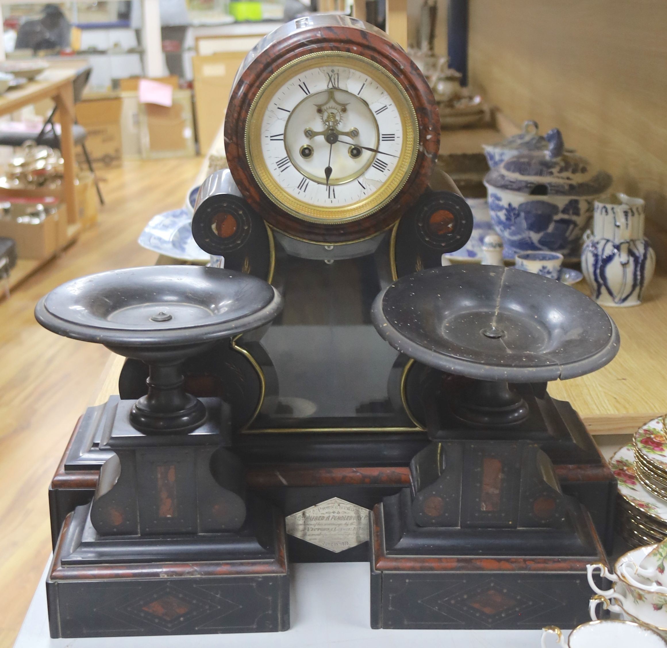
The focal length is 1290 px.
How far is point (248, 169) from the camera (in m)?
1.353
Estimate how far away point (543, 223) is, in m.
1.934
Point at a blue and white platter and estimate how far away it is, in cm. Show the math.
Position in the image: (173, 237)
Edges: (148, 223), (210, 257)
Size in the image = sqrt((210 - 148)**2 + (257 - 223)**2) = 71 px
Actual size ~ 10.8 cm
Depth = focal length * actual size / size in the image = 1290 * 10.8 / 71 = 196.2 cm
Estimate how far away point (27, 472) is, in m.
1.839
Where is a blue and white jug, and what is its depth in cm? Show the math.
Position in the image: (618, 252)
Edges: (618, 193), (618, 305)
Size in the image = 305 - 193 = 112 px
Actual size ~ 15.7 cm
Depth = focal length * actual size / size in the image = 1290 * 15.7 / 112 = 180.8 cm
